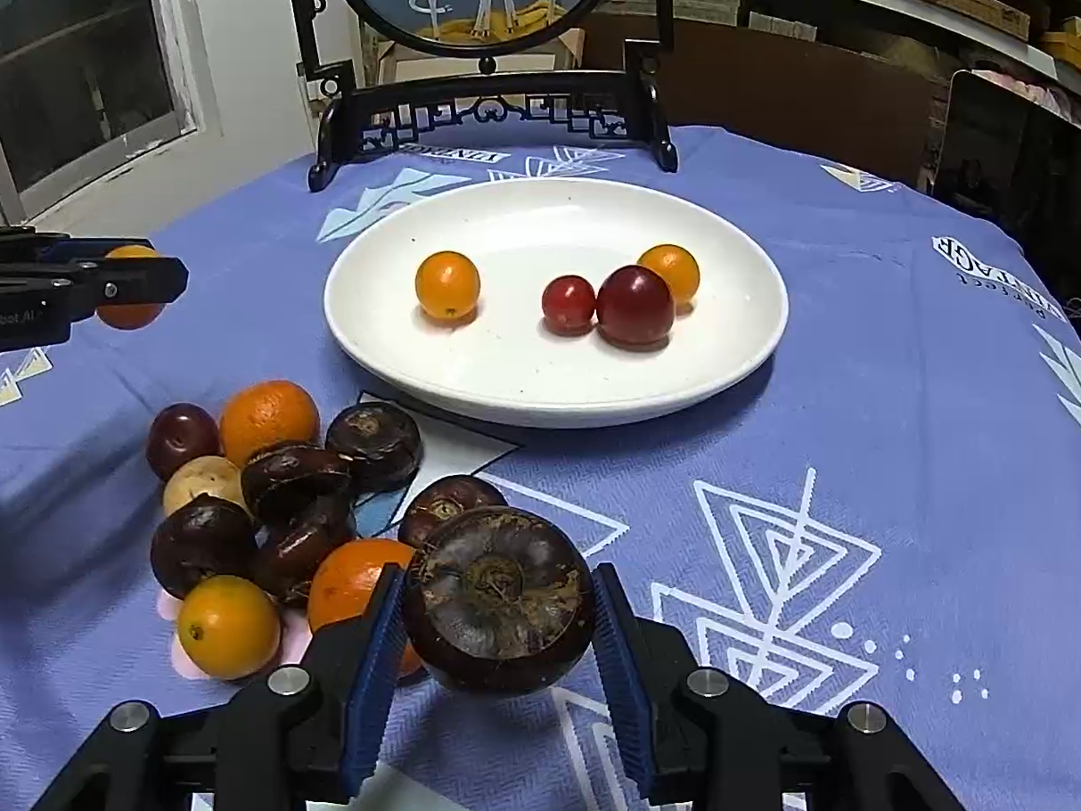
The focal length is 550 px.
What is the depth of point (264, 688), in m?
0.072
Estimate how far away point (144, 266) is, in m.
0.167
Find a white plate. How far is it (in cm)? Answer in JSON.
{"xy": [504, 369], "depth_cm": 26.6}
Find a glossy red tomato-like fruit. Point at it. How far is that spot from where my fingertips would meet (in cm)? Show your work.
Where the fingertips would meet: at (505, 590), depth ≈ 12.9 cm
Glossy red tomato-like fruit: at (633, 305), depth ≈ 25.2 cm
Ahead = object depth − fingertip depth = 25.2 − 12.9 = 12.3 cm
Right of the fingertips ≈ 6.2 cm
Down from the fingertips ≈ -10.1 cm
Distance = √(ahead² + right² + down²) = √(12.3² + 6.2² + (-10.1)²) = 17.1 cm
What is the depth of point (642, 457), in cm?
22.7
